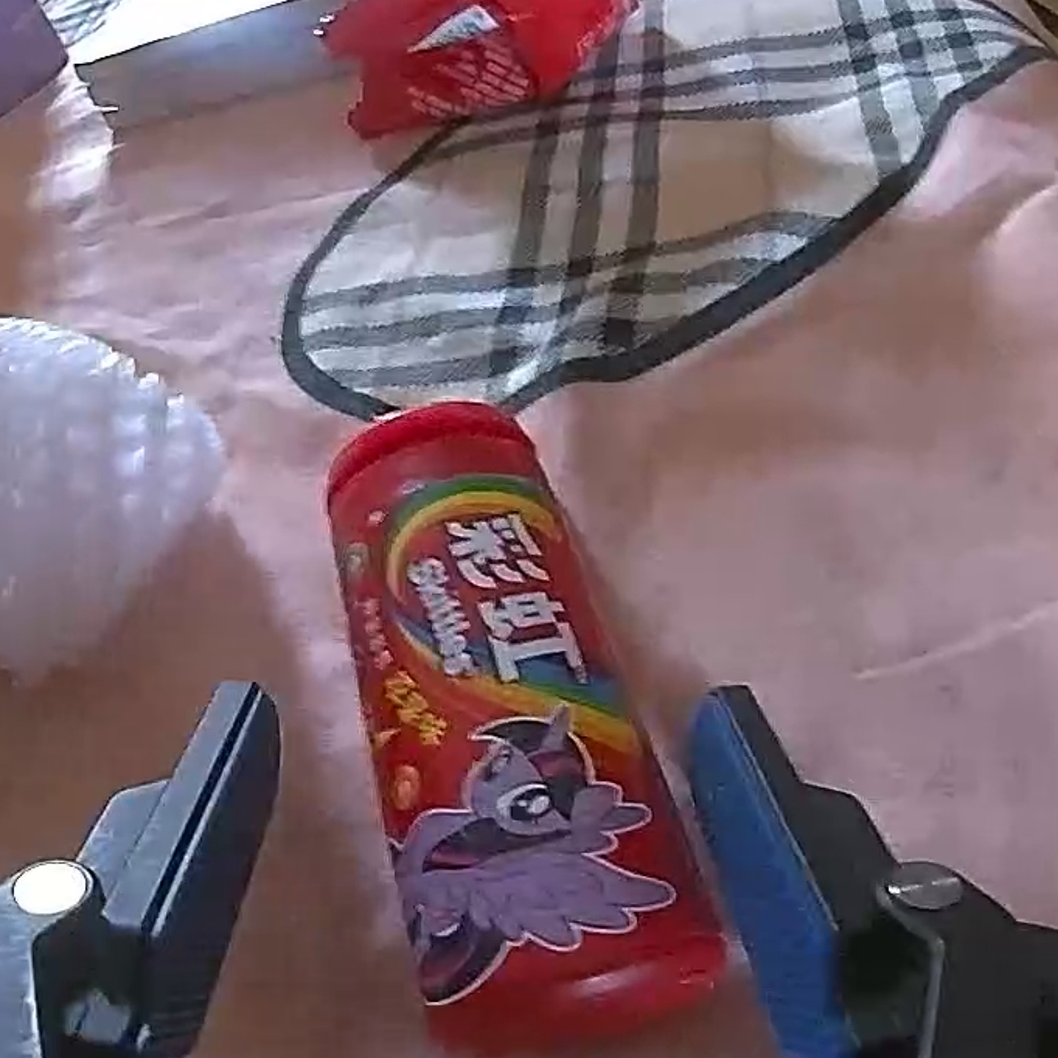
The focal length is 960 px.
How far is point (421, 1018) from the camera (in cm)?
10.0
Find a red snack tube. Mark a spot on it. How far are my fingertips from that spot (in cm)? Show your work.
Where the fingertips would meet: pixel (480, 719), depth: about 12.9 cm
Red snack tube: pixel (555, 908), depth: about 9.0 cm
Forward = object depth - fingertip depth = 9.0 - 12.9 = -3.9 cm
Right of the fingertips: about 0.7 cm
Down from the fingertips: about 1.0 cm
Straight-line distance = sqrt(forward^2 + right^2 + down^2) = sqrt((-3.9)^2 + 0.7^2 + 1.0^2) = 4.1 cm
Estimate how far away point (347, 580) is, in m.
0.13
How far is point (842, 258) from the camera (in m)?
0.15
